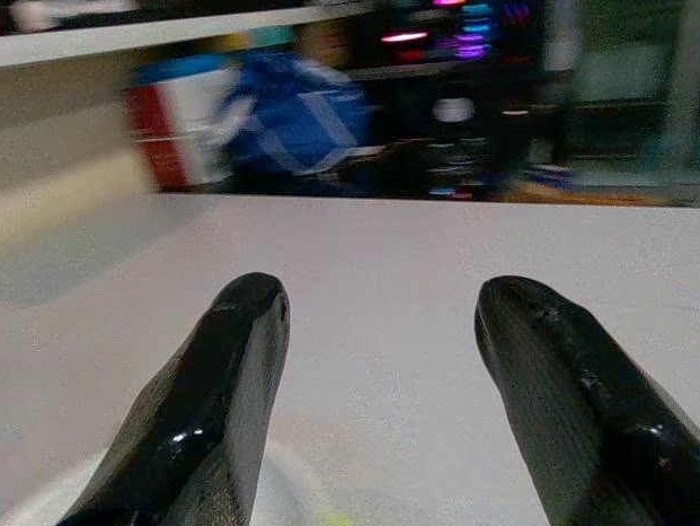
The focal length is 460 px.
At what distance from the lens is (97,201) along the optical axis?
35.01 inches

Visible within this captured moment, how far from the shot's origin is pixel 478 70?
92.5 centimetres

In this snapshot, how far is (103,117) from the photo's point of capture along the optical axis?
88.8 centimetres

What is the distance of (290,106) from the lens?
858 millimetres

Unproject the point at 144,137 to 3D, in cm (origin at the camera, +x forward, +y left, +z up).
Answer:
(92.4, 41.8, 25.6)

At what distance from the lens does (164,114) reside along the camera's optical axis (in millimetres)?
876

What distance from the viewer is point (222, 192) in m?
0.89

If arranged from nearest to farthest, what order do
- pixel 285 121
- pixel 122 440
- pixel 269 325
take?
1. pixel 122 440
2. pixel 269 325
3. pixel 285 121

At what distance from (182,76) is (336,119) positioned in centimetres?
31.4

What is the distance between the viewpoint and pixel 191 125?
887 millimetres

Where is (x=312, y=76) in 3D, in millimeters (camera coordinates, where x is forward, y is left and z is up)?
(882, 72, 363)

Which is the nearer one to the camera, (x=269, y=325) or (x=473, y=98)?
(x=269, y=325)

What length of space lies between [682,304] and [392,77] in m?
0.75

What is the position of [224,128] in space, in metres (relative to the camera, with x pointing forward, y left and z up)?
(0.873, 0.241, 0.259)

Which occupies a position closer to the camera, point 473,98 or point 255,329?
point 255,329

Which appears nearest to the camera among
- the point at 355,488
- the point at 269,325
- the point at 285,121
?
the point at 269,325

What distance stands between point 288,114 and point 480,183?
38.8 cm

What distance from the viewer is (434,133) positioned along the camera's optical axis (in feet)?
3.02

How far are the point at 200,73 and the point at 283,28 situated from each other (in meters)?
0.24

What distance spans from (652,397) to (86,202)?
99.3 cm

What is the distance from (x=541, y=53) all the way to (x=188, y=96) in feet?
2.54

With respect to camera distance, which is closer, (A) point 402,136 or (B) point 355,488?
(B) point 355,488

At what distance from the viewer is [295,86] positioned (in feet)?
2.84
